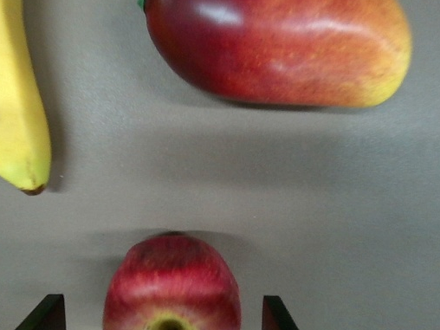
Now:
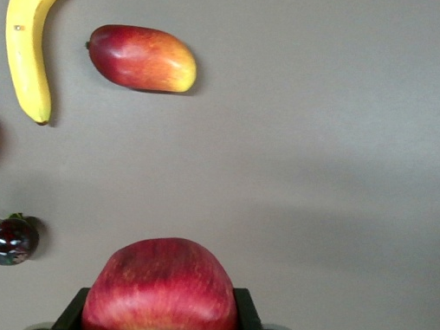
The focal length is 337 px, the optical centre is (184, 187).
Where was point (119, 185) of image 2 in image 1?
hidden
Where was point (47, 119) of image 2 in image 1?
[44, 180]
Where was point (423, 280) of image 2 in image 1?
out of view
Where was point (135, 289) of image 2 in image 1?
moved
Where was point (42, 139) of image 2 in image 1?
[36, 217]
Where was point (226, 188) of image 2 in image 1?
[424, 294]
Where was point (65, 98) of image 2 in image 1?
[81, 129]
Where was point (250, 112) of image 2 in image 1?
out of view
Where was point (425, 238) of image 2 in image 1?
out of view
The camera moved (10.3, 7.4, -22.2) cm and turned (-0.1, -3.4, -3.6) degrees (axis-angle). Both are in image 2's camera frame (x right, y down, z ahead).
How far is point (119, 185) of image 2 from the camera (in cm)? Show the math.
In image 1: hidden, so can't triangulate
Depth ≈ 42.9 cm
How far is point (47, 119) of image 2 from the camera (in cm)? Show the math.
In image 1: (44, 180)
Lens distortion: small
Without the rotation = (44, 180) rotated by (0.1, 3.4, 3.6) degrees = (68, 172)
Disparity in y = 172 - 119 = 53 px
Pixels from centre = 172 - 187 = -15 px
Depth = (focal length × move down - pixels from centre × move ahead) / disparity = (337 × 7.4 - (-15) × (-22.2)) / 53 = (2493.8 - 333) / 53 = 2160.8 / 53 = 40.8 cm
